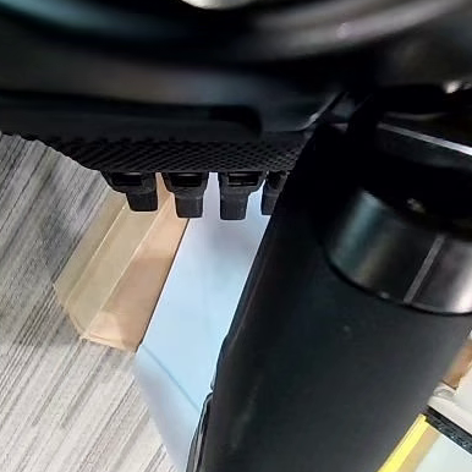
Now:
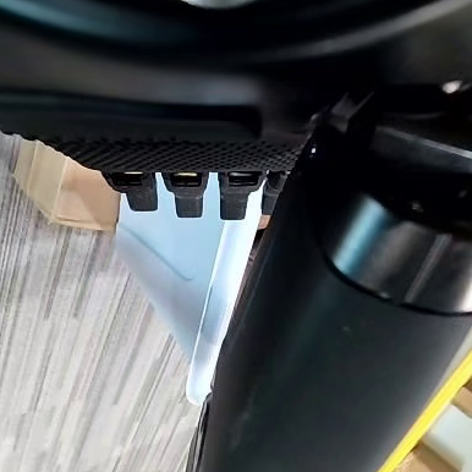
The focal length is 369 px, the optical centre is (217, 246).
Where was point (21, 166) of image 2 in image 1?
[64, 279]
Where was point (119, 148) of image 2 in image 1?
on the gripper
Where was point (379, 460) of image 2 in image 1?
on the gripper
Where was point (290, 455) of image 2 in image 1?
on the gripper
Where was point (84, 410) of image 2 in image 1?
out of view
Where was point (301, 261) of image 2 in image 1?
on the gripper
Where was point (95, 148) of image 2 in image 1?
on the gripper
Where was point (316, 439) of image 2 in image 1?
on the gripper
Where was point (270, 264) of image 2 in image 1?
on the gripper
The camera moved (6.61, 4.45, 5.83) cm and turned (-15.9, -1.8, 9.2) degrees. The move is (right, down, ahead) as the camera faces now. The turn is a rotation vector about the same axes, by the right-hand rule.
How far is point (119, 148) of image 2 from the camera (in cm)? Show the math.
Same point in image 1: it moves with the camera, so can't triangulate
Depth ≈ 8.6 cm
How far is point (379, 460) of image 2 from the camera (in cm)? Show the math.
Same point in image 1: it moves with the camera, so can't triangulate
Depth ≈ 7.0 cm
